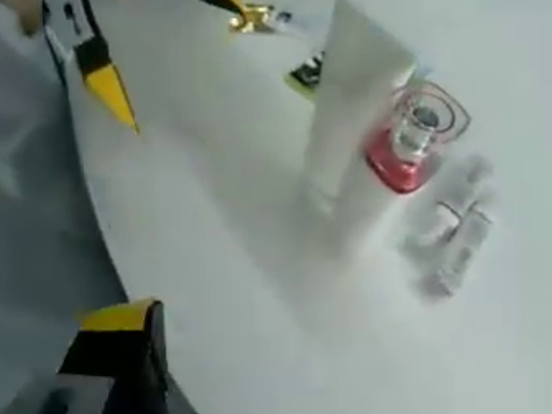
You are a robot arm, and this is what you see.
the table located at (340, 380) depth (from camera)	9.8 inches
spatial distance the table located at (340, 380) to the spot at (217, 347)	3.8 inches
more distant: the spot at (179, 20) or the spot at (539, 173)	the spot at (179, 20)
